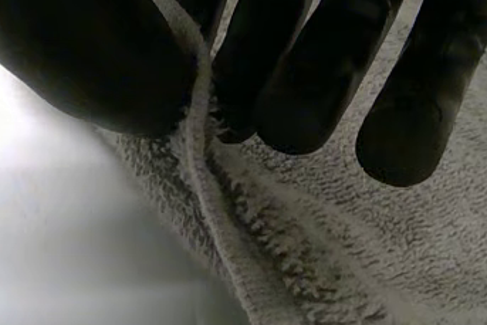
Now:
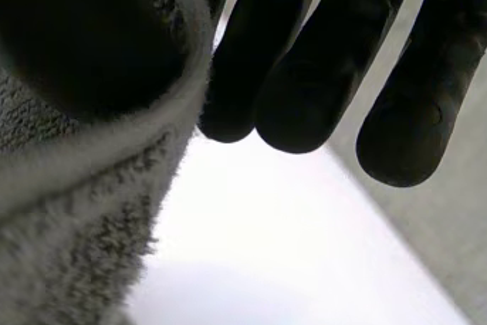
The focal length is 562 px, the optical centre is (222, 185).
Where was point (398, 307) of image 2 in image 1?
out of view
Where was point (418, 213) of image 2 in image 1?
out of view
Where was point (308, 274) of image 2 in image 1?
out of view
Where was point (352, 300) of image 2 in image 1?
out of view
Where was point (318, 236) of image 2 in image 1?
out of view
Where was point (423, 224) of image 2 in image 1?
out of view
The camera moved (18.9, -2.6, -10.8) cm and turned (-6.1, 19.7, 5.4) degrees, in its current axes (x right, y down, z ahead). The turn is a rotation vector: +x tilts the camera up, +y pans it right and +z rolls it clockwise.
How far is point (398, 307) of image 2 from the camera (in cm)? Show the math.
In image 1: out of view, so can't triangulate
Estimated depth ≈ 59.6 cm
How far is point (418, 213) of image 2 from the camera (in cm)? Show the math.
In image 1: out of view, so can't triangulate
Estimated depth ≈ 68.0 cm
